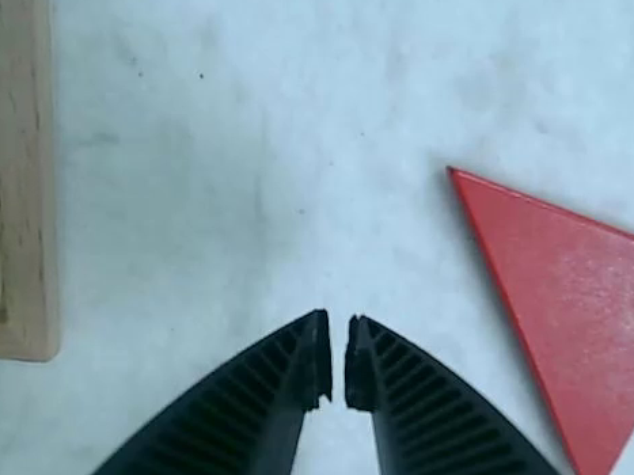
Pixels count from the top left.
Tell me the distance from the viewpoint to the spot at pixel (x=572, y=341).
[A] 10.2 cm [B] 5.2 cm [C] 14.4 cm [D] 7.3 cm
[C] 14.4 cm
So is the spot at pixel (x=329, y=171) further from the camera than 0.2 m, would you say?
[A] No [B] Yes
[A] No
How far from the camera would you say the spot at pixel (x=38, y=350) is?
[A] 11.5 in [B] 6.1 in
[B] 6.1 in
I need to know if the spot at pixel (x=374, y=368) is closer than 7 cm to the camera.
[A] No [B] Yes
[A] No
